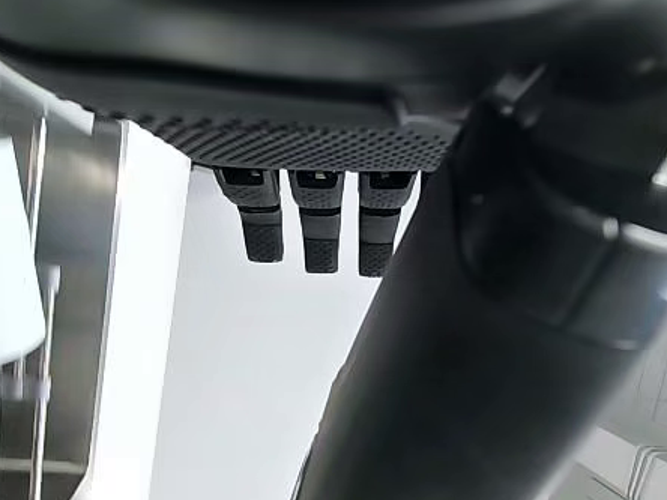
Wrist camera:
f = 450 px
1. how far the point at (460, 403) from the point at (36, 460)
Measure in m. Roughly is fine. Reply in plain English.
roughly 0.43 m
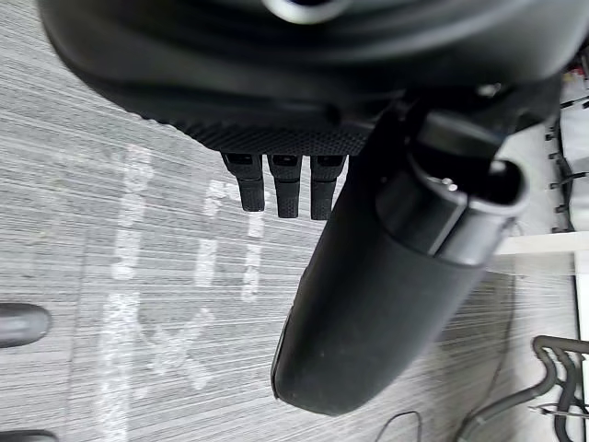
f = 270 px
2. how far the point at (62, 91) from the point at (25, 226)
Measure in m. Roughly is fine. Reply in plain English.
roughly 0.25 m
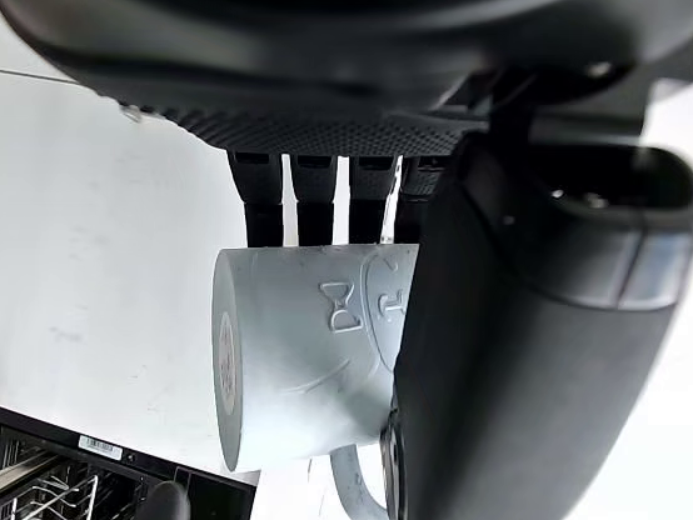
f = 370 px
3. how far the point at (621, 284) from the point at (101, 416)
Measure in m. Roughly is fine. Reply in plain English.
roughly 0.56 m
